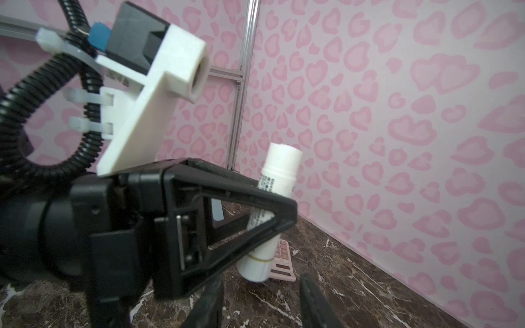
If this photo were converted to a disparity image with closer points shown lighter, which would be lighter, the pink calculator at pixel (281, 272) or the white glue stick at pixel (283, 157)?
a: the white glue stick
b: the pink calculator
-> a: the white glue stick
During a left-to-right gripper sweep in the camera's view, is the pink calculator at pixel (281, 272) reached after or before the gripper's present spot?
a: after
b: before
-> a: after
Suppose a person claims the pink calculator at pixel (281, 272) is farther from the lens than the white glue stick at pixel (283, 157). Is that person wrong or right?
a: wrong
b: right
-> b: right
